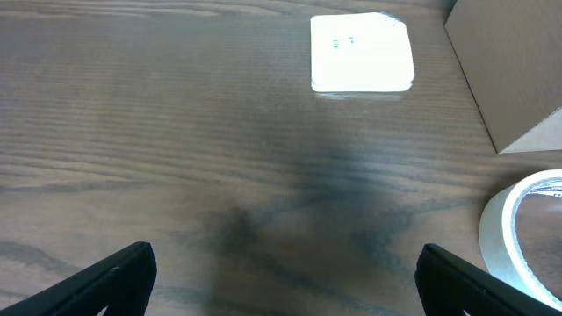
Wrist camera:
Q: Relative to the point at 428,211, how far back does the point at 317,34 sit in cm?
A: 6.5 cm.
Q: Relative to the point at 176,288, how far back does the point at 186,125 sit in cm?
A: 5.2 cm.
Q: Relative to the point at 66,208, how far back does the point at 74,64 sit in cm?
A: 6.2 cm.
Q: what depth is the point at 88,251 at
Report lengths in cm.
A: 18.8 cm.
